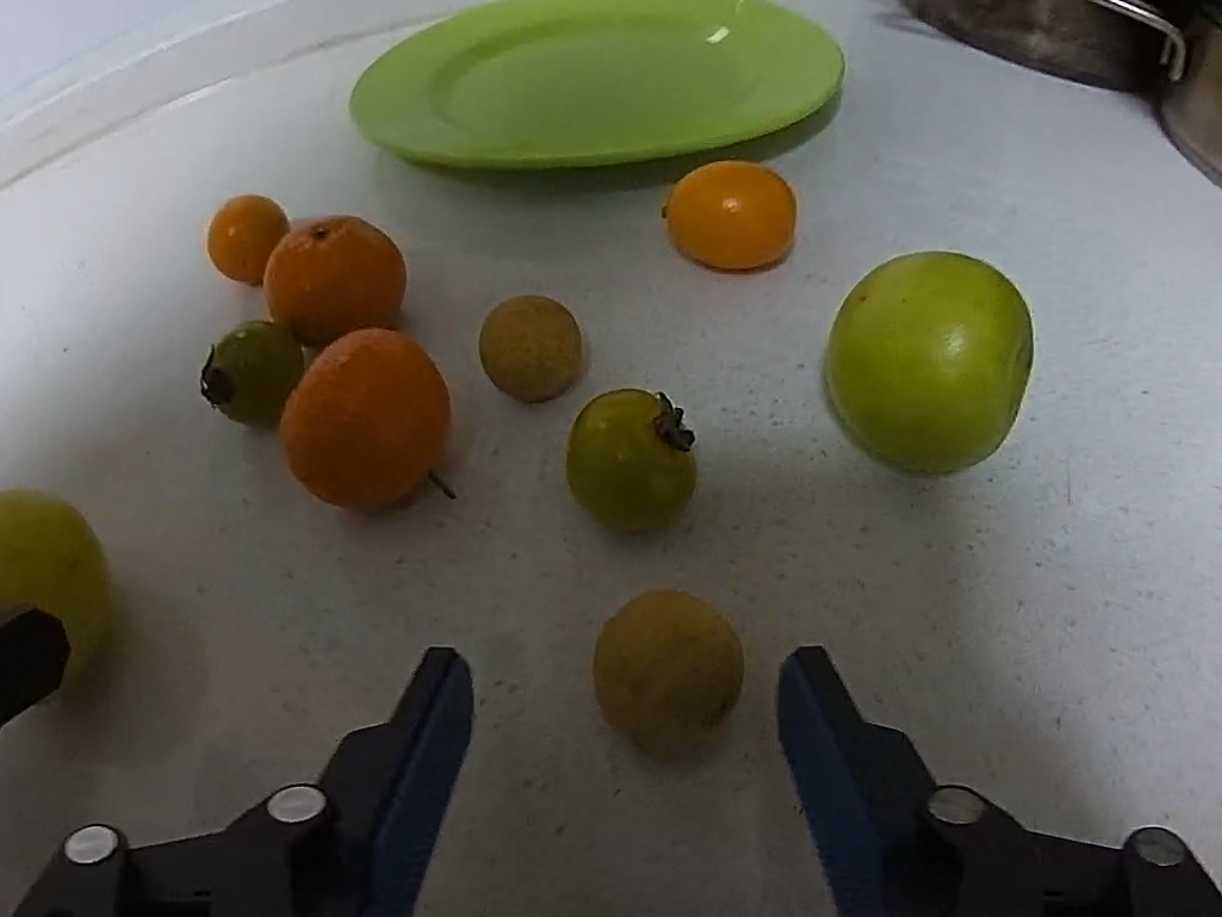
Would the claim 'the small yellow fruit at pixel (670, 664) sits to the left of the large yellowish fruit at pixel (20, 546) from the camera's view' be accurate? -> No
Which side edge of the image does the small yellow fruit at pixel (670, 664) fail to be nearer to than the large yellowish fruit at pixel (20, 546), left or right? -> Left
